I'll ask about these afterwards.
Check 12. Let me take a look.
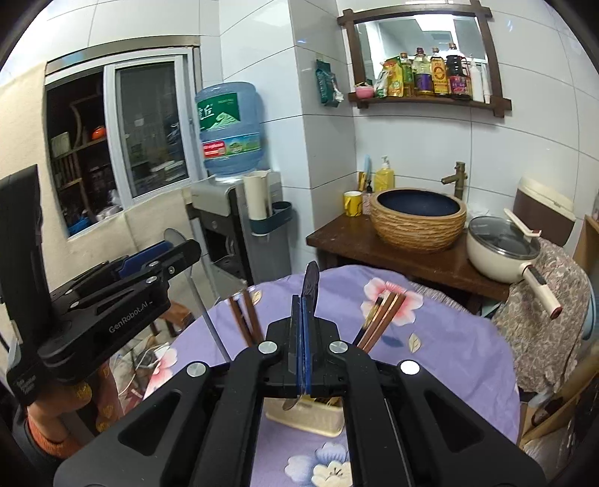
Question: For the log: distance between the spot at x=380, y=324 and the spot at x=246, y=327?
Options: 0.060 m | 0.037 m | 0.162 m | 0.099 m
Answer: 0.162 m

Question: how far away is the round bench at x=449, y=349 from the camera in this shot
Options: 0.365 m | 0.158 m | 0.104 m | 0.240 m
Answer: 0.365 m

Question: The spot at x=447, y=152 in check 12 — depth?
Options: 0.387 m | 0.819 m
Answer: 0.819 m

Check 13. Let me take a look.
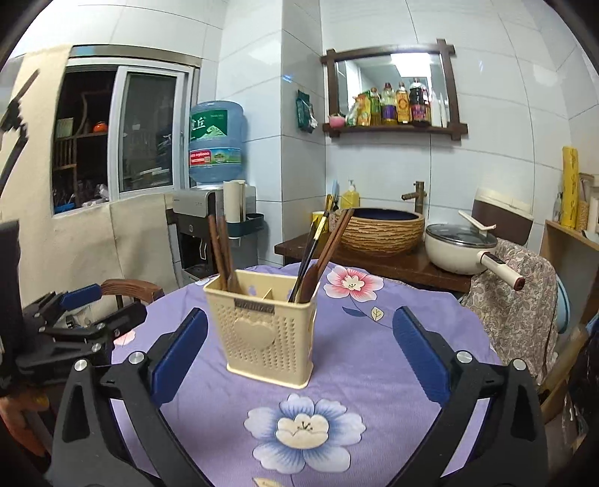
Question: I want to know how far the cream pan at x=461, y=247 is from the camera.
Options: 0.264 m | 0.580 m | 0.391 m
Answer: 0.580 m

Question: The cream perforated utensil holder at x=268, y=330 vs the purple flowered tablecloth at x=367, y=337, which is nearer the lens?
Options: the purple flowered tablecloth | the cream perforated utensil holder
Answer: the cream perforated utensil holder

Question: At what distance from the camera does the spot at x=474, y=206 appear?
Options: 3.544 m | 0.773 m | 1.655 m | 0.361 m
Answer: 0.773 m

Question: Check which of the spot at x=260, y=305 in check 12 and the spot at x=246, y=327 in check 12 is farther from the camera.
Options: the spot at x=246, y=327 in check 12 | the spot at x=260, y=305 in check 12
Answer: the spot at x=260, y=305 in check 12

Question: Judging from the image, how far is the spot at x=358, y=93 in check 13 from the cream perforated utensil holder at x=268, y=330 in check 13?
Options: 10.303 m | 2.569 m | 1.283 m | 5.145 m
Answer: 1.283 m

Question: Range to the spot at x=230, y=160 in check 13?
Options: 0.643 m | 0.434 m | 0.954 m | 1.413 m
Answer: 0.954 m

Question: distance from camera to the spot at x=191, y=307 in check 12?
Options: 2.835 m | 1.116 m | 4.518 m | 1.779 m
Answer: 1.116 m

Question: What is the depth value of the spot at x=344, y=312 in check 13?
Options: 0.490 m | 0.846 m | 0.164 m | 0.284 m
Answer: 0.490 m

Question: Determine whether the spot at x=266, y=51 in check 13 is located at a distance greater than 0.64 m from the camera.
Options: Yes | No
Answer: Yes

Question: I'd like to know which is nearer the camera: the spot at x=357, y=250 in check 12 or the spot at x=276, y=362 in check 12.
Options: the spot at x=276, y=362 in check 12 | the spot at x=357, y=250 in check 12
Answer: the spot at x=276, y=362 in check 12

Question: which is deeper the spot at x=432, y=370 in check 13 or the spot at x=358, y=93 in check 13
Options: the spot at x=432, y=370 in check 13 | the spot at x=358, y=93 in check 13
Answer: the spot at x=358, y=93 in check 13

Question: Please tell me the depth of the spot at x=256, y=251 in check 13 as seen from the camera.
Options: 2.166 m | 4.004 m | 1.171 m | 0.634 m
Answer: 1.171 m

